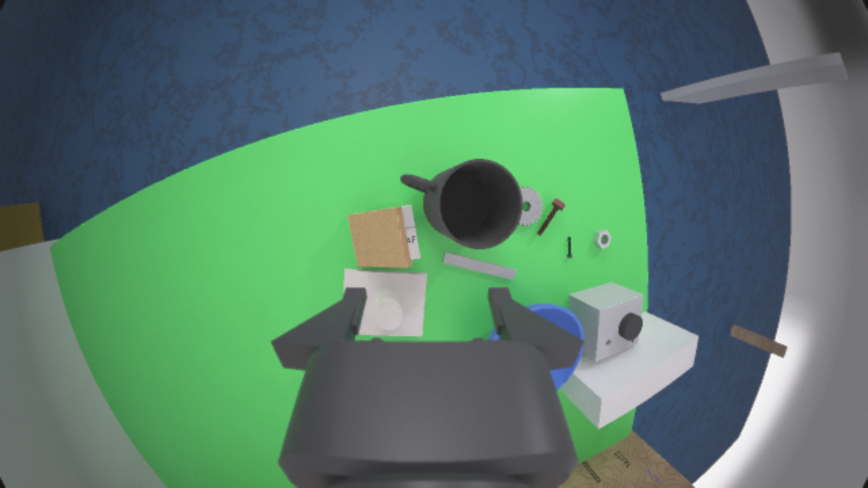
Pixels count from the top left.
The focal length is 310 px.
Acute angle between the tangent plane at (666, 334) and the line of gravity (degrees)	0
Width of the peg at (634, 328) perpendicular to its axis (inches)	1.6
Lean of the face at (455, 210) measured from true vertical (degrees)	90
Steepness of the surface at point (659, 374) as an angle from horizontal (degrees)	1
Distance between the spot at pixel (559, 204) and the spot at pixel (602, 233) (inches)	3.9
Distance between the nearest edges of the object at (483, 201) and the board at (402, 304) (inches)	2.1
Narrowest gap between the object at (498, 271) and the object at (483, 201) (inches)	0.8
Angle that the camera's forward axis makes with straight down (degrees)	13
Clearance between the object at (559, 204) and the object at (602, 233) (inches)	3.1
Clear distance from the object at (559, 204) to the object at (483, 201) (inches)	2.9
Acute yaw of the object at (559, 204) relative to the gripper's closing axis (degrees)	54
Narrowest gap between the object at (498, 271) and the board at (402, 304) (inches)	1.0
